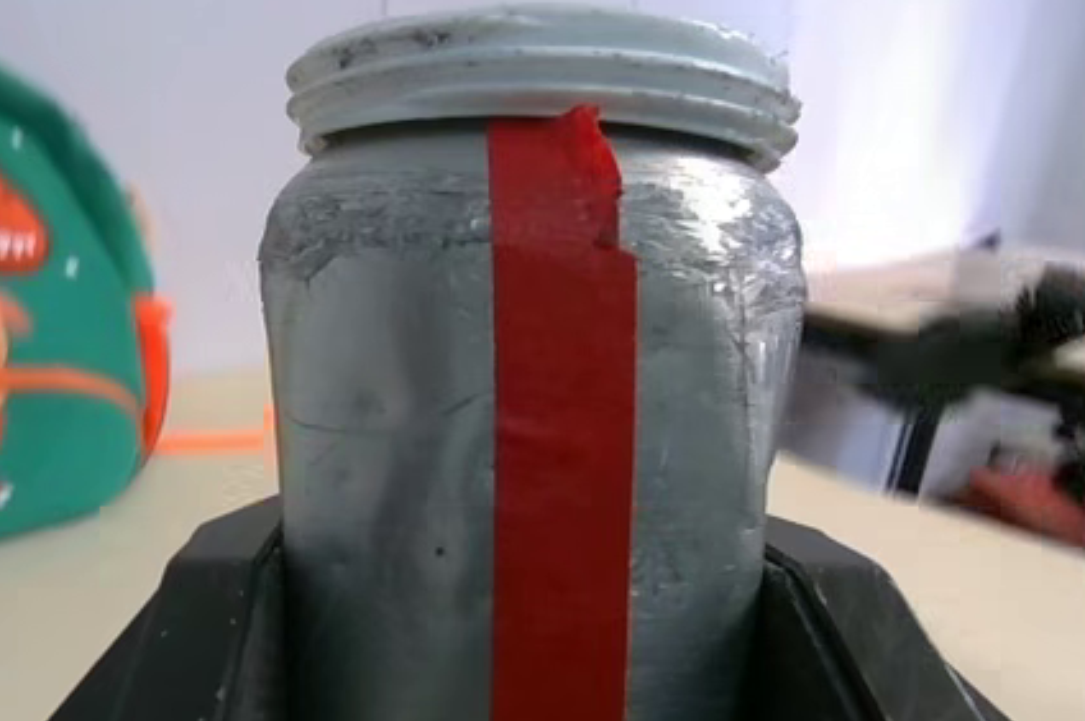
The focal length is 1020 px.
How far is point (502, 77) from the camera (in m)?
0.069
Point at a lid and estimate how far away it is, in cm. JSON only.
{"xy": [674, 75], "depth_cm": 7.0}
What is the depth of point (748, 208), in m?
0.072
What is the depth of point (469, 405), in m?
0.069
